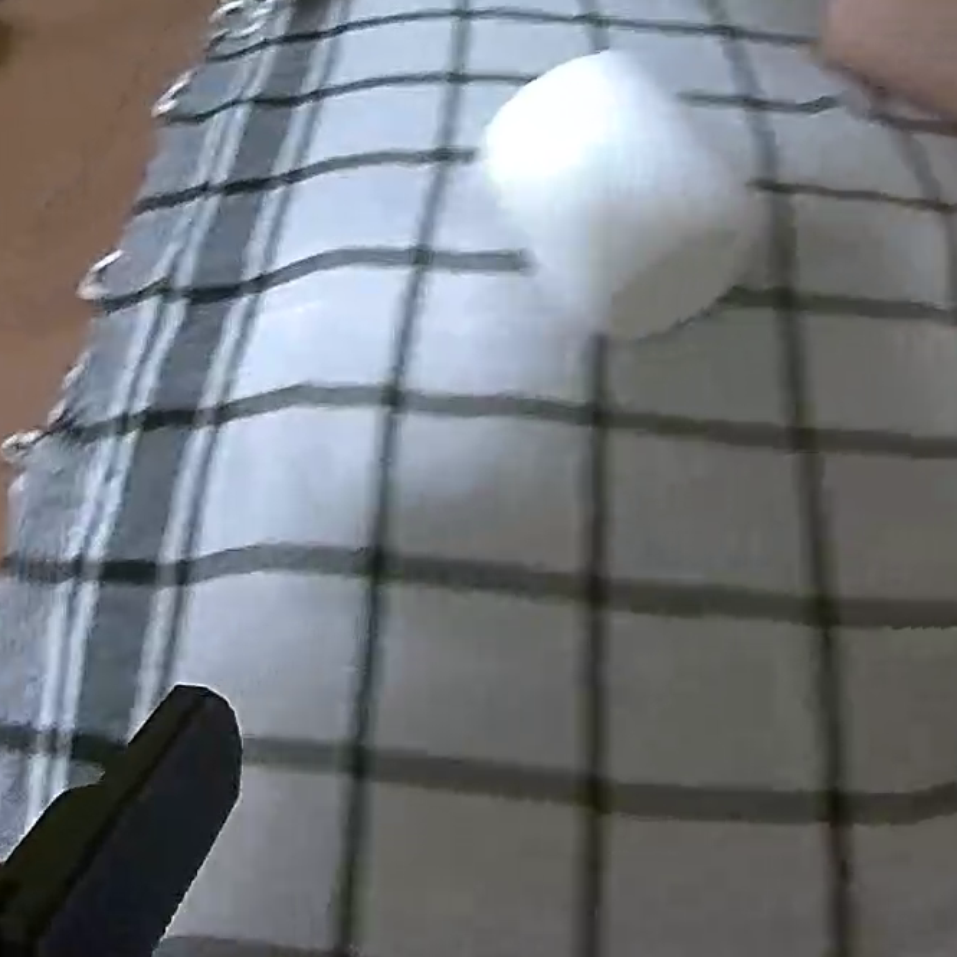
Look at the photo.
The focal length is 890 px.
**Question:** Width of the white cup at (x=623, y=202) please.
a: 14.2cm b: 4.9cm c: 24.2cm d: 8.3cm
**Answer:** d

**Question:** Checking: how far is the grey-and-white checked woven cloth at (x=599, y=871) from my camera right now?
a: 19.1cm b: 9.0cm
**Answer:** a

